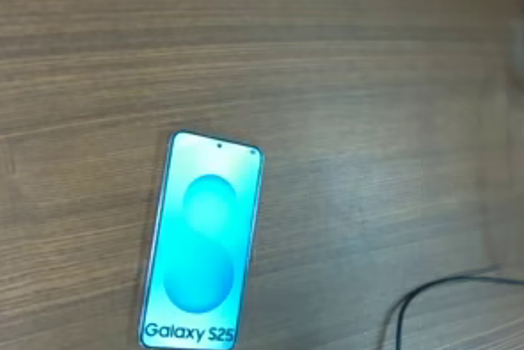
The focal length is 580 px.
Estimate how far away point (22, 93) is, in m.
0.346
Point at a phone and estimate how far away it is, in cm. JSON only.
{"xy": [212, 171], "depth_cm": 39.4}
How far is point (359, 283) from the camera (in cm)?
46.1
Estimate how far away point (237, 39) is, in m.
0.413
